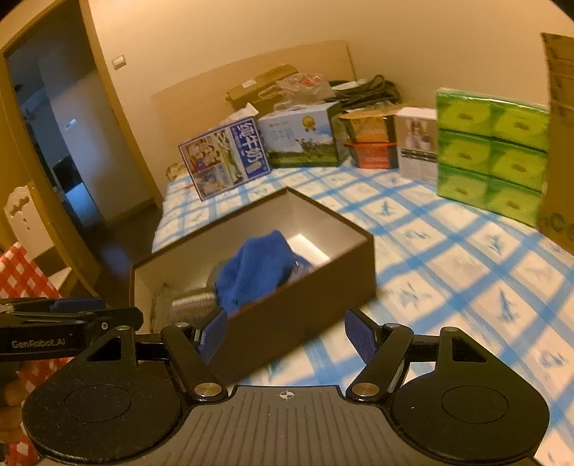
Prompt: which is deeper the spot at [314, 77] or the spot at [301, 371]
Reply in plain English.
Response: That's the spot at [314, 77].

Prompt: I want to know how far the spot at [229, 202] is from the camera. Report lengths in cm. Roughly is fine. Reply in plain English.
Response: It's roughly 84cm from the lens.

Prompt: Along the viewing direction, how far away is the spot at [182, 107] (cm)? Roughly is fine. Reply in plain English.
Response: Somewhere near 138cm.

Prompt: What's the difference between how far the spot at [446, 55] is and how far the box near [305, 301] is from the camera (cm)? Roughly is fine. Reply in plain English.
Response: Estimated 49cm.

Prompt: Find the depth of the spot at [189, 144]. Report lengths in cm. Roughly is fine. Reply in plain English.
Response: I'd say 82cm.

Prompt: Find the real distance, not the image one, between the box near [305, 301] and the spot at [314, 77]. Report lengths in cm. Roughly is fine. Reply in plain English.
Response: They're about 131cm apart.

